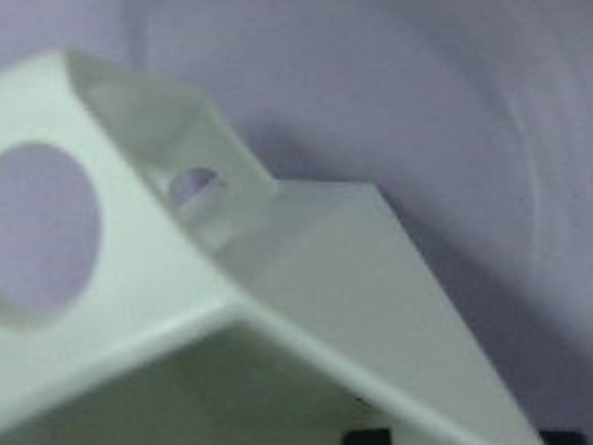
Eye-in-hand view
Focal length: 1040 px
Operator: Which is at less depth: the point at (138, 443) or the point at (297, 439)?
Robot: the point at (138, 443)
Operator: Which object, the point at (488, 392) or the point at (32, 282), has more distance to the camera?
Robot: the point at (32, 282)
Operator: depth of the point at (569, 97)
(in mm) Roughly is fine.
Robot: about 208 millimeters
